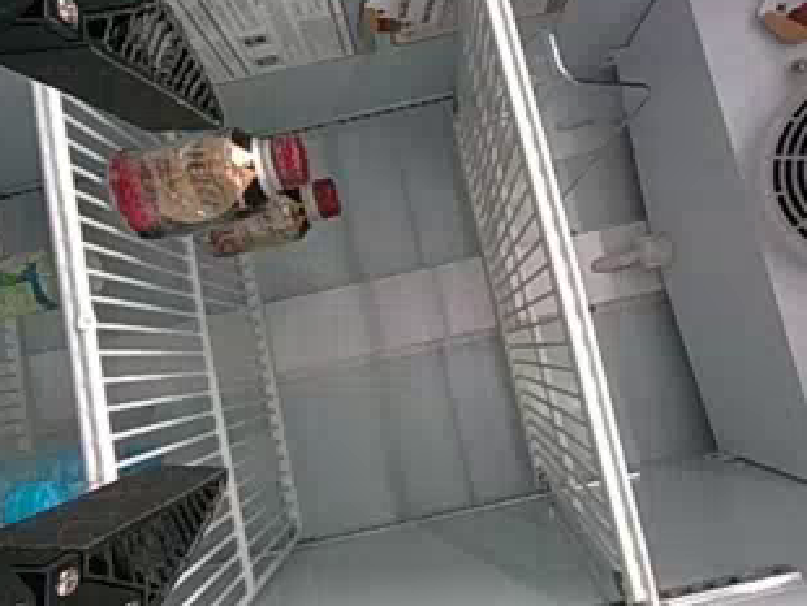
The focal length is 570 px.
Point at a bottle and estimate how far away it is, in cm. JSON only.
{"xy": [308, 204], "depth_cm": 53.1}
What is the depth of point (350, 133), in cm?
68.5
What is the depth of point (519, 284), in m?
0.478
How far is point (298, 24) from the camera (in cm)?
47.1
